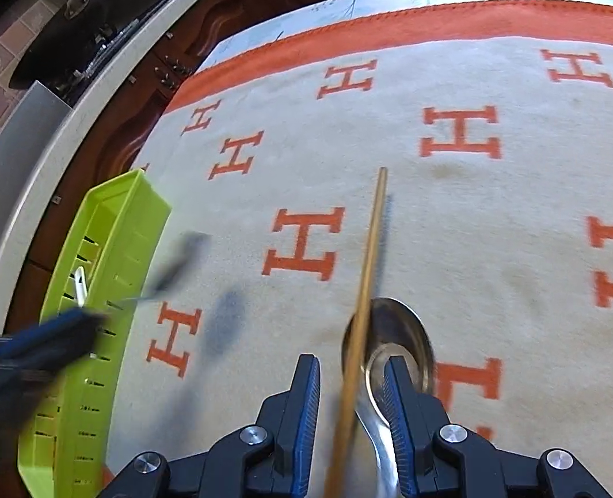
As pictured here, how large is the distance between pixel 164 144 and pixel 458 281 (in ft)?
1.145

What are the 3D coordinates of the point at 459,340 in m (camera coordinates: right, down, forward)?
(0.064, 0.038, 0.134)

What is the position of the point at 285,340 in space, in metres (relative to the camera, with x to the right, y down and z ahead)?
(-0.011, 0.047, 0.177)

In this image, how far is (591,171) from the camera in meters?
0.133

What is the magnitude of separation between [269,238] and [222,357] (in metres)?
0.076

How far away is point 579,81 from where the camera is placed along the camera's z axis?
0.157m

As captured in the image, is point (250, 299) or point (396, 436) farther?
point (250, 299)

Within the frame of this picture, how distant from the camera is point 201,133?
1.096ft

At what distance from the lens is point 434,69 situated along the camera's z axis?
0.718 ft

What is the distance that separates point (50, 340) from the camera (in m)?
0.106

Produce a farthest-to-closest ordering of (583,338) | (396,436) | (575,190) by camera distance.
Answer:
1. (575,190)
2. (583,338)
3. (396,436)

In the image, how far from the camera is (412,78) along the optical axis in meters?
0.224

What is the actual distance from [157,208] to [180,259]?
0.059 m

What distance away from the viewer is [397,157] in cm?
19.6

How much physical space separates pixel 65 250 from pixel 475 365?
0.359 meters

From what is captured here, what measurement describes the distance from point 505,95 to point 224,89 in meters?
0.294

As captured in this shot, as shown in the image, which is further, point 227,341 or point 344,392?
point 227,341

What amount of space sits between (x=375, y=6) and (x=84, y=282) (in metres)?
0.405

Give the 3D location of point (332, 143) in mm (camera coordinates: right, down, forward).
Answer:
(16, -71, 228)

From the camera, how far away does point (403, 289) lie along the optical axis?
158mm

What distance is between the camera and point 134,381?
8.84 inches

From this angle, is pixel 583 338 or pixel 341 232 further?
pixel 341 232

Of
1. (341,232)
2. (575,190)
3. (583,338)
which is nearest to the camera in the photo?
(583,338)
